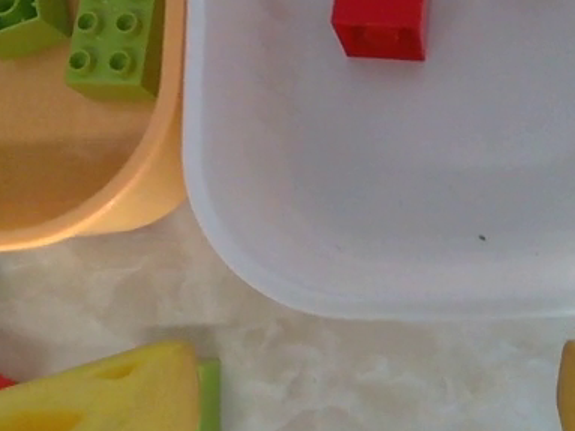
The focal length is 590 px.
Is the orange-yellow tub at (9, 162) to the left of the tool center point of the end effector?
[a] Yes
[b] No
[a]
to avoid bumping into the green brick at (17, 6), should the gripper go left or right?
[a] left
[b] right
[b]
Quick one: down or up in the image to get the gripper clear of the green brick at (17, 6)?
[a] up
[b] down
[b]
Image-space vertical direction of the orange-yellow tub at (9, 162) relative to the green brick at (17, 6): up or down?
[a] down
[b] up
[a]
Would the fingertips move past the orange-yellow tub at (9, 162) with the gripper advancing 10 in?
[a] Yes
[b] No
[a]
